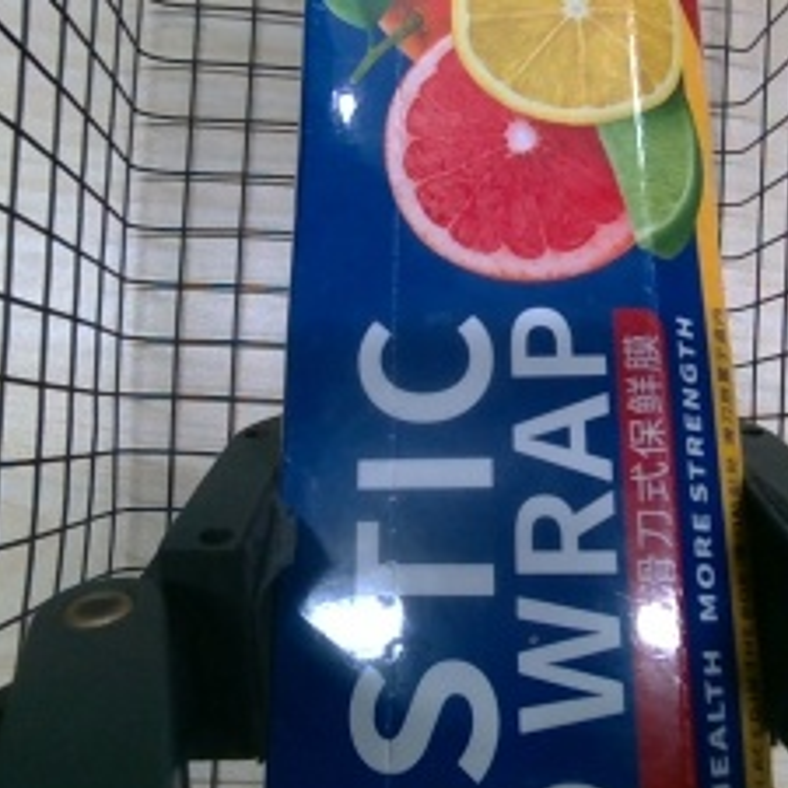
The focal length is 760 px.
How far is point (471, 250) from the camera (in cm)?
7.2
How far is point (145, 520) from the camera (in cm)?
17.1
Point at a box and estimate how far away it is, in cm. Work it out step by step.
Pixel: (506, 436)
Edge pixels: (285, 420), (737, 420)
Span in the image = 737 - 285 = 452 px
True span ~ 4.2 cm
Depth = focal length * true span / span in the image = 760 * 4.2 / 452 = 7.1 cm
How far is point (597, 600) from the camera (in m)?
0.07
